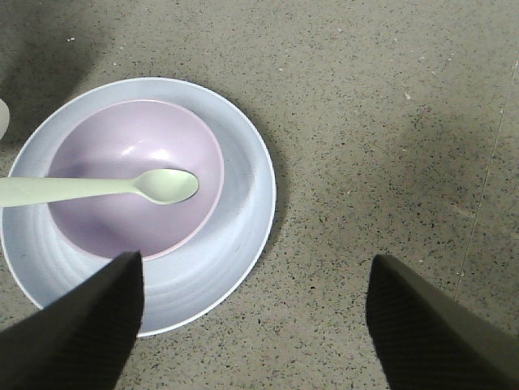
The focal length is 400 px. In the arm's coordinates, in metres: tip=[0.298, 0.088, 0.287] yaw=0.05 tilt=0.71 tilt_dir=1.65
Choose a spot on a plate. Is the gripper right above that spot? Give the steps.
Plate: pixel (190, 279)
Going straight down, the gripper lands at: (260, 307)
Offset right in the image ~ -0.056 m
Offset up in the image ~ 0.020 m
Image right, in the arm's axes = (cos(yaw), sin(yaw)) = (cos(0.05), sin(0.05)) = (0.999, 0.050)
Image up, in the arm's axes = (-sin(yaw), cos(yaw)) = (-0.050, 0.999)
Move = offset right * image right + offset up * image up = -0.056 * (0.999, 0.050) + 0.020 * (-0.050, 0.999) = (-0.057, 0.017) m
Target = tip + move = (0.298, 0.088) + (-0.057, 0.017) = (0.241, 0.105) m
Length of the move = sqrt((-0.057)**2 + 0.017**2) = 0.059 m
Lined up (within 0.02 m)? 0.059 >= 0.02, so no
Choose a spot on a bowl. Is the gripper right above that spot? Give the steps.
Bowl: pixel (134, 137)
Going straight down, the gripper lands at: (260, 307)
Offset right in the image ~ -0.111 m
Offset up in the image ~ 0.138 m
Image right, in the arm's axes = (cos(yaw), sin(yaw)) = (cos(0.05), sin(0.05)) = (0.999, 0.050)
Image up, in the arm's axes = (-sin(yaw), cos(yaw)) = (-0.050, 0.999)
Move = offset right * image right + offset up * image up = -0.111 * (0.999, 0.050) + 0.138 * (-0.050, 0.999) = (-0.118, 0.132) m
Target = tip + move = (0.298, 0.088) + (-0.118, 0.132) = (0.180, 0.220) m
Length of the move = sqrt((-0.118)**2 + 0.132**2) = 0.177 m
Lined up (within 0.02 m)? 0.177 >= 0.02, so no
